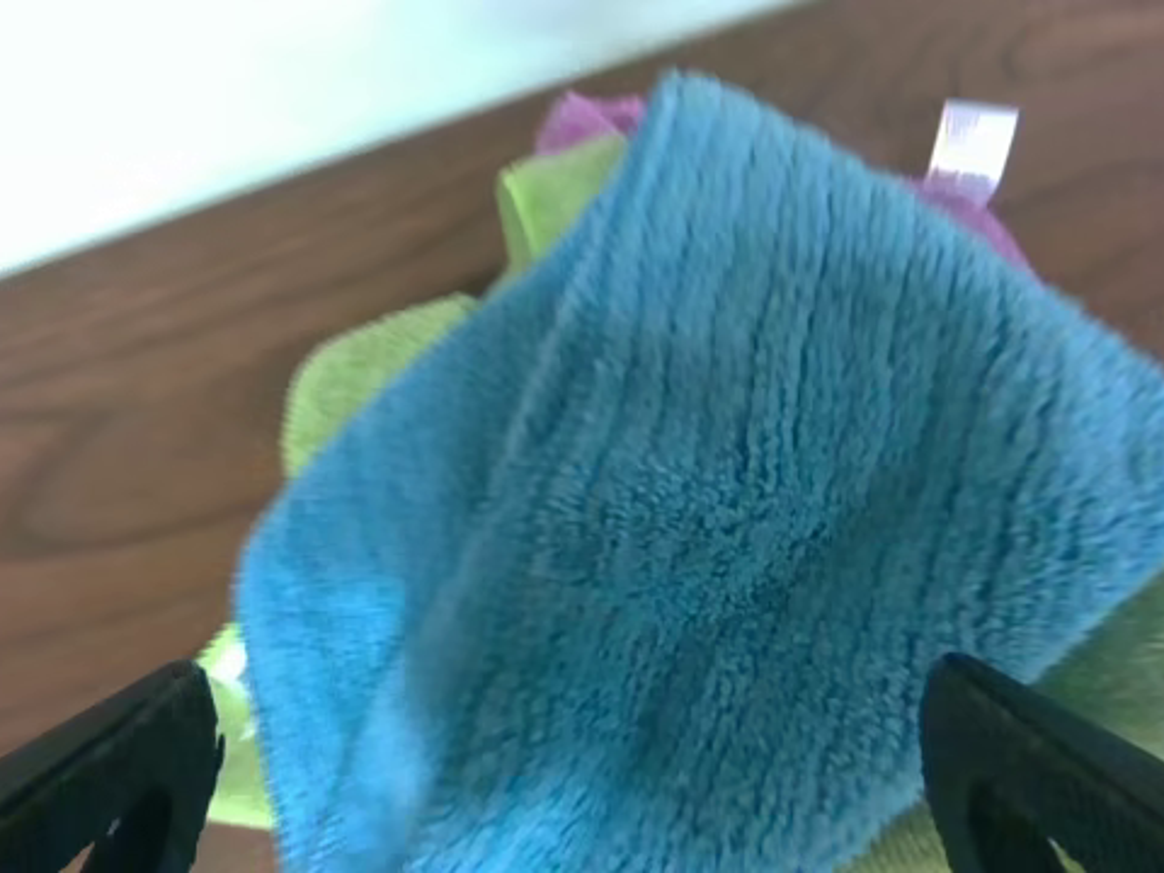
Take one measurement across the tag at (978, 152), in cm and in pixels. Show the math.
Real size ≈ 2.1 cm
Opposite edges: (937, 142), (1006, 159)
Size in pixels = √((1006 − 937)² + (159 − 142)²) = 71 px
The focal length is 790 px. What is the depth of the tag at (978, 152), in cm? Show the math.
Distance from the camera = focal length × real size / size in pixels = 790 × 2.1 / 71 = 23.4 cm
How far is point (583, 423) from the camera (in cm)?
14.6
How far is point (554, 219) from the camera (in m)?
0.18
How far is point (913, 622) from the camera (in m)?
0.13
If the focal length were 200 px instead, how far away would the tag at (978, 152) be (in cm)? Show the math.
Distance from the camera = focal length × real size / size in pixels = 200 × 2.1 / 71 = 5.9 cm
